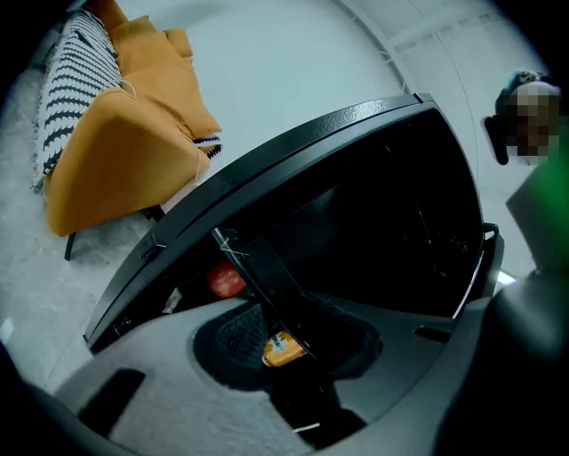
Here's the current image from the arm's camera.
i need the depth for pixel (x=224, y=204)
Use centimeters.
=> about 8.3 cm
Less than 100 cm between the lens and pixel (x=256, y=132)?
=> yep
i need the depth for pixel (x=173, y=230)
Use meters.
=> about 0.080 m
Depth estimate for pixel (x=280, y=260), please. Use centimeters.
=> about 37.8 cm
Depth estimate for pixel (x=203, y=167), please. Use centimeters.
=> about 58.0 cm
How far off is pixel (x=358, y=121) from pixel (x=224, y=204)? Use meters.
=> about 0.132 m
